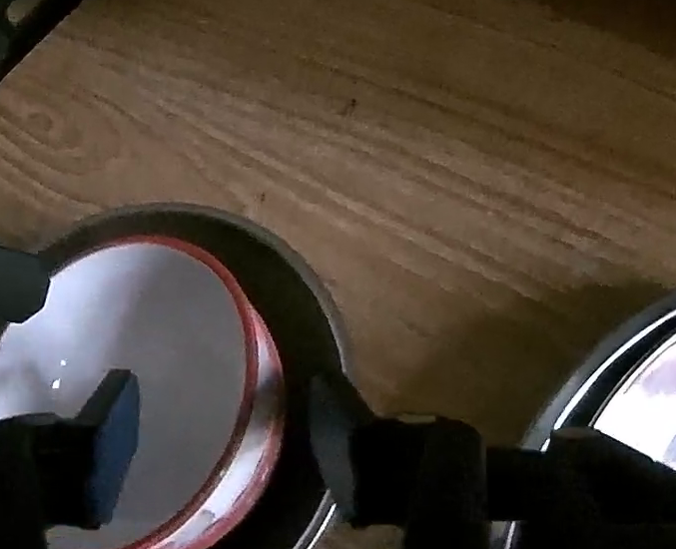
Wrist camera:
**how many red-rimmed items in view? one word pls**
One

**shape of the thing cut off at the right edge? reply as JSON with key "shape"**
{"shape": "round"}

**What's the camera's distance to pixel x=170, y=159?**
287 mm.

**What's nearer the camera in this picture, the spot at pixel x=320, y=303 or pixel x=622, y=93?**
The spot at pixel x=320, y=303.

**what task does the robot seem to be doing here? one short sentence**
It seems to be reaching for the white, red-edged item at lower left, maybe to pick it up or put it down.

